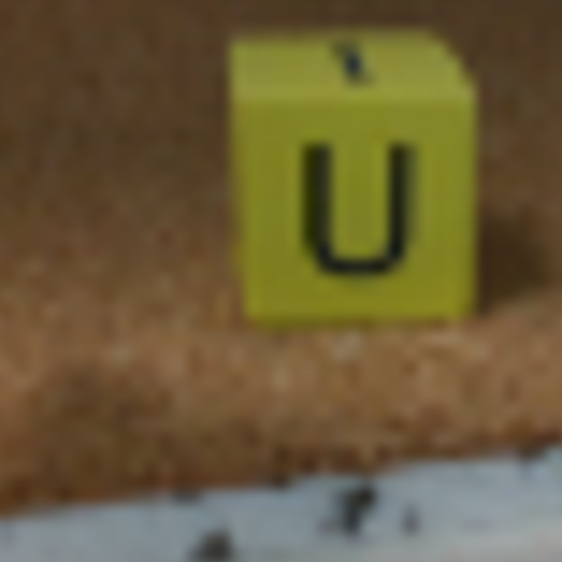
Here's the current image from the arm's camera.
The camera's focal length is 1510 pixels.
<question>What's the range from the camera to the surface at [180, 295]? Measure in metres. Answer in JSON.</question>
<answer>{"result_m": 0.229}</answer>
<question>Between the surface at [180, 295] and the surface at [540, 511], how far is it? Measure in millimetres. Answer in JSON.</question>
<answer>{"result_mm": 66}</answer>
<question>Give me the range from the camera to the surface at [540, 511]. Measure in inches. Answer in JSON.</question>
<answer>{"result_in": 7.6}</answer>
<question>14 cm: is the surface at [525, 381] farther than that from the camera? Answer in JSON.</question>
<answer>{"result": true}</answer>
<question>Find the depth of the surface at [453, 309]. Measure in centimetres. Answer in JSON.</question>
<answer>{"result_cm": 21.8}</answer>
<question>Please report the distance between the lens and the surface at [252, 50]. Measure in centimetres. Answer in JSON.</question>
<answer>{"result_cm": 22.7}</answer>
